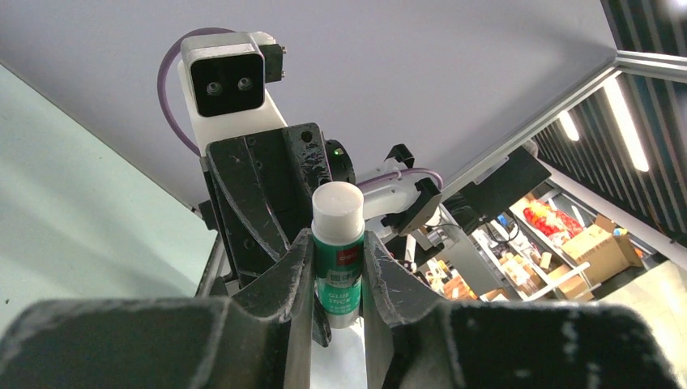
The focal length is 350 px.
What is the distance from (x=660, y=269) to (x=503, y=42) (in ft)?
14.046

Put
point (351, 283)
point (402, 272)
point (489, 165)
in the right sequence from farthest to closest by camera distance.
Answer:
point (489, 165) > point (351, 283) > point (402, 272)

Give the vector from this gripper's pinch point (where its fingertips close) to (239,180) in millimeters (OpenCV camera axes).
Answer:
(-59, -27, 48)

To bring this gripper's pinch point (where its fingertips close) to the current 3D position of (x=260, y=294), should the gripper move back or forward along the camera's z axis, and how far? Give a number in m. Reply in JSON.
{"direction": "back", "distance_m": 0.068}

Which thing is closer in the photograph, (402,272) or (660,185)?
(402,272)

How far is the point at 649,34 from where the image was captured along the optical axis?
7.011 feet

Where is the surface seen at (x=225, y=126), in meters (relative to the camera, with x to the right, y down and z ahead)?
(-0.077, -0.044, 0.223)

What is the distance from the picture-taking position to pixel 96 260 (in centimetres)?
48.6

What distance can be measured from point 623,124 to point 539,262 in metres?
1.740

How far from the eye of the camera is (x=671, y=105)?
262.1 centimetres

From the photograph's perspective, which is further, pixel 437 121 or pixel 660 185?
pixel 660 185

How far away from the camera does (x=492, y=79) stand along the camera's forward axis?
2.506 feet

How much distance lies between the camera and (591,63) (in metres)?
0.782

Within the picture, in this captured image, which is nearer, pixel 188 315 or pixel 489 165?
pixel 188 315

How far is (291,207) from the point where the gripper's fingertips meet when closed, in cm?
7.9

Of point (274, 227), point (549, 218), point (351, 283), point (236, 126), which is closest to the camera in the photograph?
point (351, 283)

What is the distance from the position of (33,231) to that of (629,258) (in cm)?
491.5

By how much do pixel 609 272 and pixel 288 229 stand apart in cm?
480.8

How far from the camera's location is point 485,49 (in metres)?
0.729

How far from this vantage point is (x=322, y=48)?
691 millimetres

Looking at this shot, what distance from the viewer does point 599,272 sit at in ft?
12.716

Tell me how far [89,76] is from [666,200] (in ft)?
14.782

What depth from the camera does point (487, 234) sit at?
4.366m

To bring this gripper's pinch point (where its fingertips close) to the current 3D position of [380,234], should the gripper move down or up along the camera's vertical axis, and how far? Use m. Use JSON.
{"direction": "down", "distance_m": 0.040}

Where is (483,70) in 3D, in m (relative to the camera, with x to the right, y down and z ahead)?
(0.297, -0.270, 0.751)

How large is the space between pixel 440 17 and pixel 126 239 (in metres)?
0.698

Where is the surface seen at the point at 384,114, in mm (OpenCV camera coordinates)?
(85, -177, 771)
